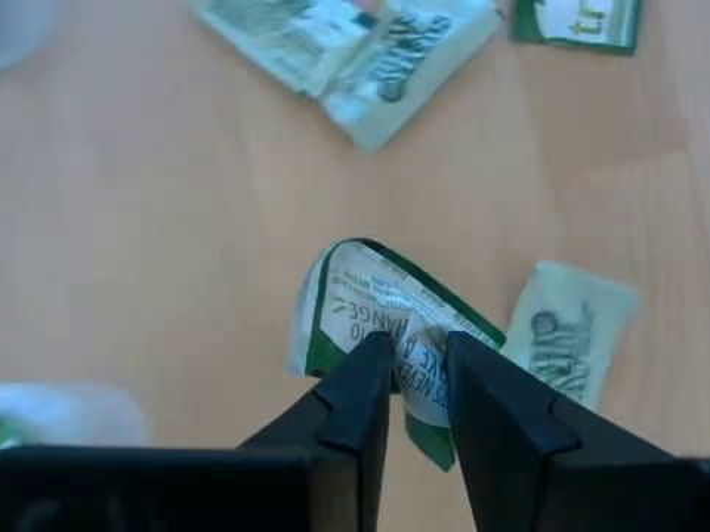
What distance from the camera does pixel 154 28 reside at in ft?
0.541

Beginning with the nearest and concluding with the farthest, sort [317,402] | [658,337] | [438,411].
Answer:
[317,402] → [438,411] → [658,337]

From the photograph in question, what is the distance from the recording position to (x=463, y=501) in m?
0.154

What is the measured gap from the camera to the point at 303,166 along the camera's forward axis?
0.525 ft

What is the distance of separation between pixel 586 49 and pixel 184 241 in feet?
0.482

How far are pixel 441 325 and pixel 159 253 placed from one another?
0.103 meters

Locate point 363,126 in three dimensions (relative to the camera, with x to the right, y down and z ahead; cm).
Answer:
(0.3, -4.5, 15.6)

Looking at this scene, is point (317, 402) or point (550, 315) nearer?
point (317, 402)

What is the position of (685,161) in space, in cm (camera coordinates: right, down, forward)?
(10.6, -3.3, 15.2)

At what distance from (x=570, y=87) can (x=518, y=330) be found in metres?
0.080

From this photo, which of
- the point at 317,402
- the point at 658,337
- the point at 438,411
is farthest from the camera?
the point at 658,337

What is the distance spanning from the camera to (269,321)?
159mm

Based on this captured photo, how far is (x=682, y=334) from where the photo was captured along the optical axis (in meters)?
0.150

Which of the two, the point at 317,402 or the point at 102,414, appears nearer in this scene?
the point at 317,402

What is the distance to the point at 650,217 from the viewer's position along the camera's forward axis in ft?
0.499

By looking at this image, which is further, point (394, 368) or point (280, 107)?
point (280, 107)

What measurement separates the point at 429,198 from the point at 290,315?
60 millimetres

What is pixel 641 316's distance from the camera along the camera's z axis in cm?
15.1

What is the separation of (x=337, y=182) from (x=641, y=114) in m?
0.100

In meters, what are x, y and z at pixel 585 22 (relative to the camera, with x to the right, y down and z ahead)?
(0.074, -0.079, 0.154)

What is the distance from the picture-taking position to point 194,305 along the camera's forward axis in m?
0.161

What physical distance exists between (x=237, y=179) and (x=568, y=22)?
0.393 feet

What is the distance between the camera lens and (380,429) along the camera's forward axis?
0.274 ft
